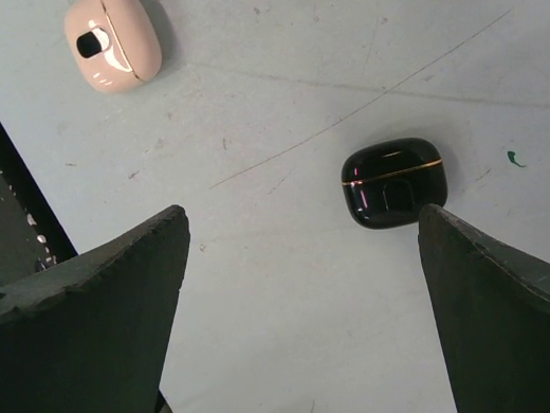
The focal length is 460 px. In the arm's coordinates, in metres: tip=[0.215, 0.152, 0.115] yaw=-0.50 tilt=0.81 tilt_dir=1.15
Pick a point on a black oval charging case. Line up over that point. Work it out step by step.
Black oval charging case: pixel (393, 174)
Going straight down, the gripper lands at: (319, 176)
Offset right in the picture: about 0.039 m
Offset up in the picture: about 0.003 m
Picture right, in the arm's axes = (cos(yaw), sin(yaw)) = (cos(-0.50), sin(-0.50)) = (0.878, -0.479)
Picture up, in the arm's axes = (-sin(yaw), cos(yaw)) = (0.479, 0.878)
Move = offset right * picture right + offset up * picture up = 0.039 * (0.878, -0.479) + 0.003 * (0.479, 0.878) = (0.036, -0.016) m
New position = tip + move = (0.215, 0.152) + (0.036, -0.016) = (0.251, 0.136) m
Distance to move = sqrt(0.036^2 + (-0.016)^2) = 0.039 m
Lined up to begin with (within 0.02 m)? 0.039 >= 0.02, so no
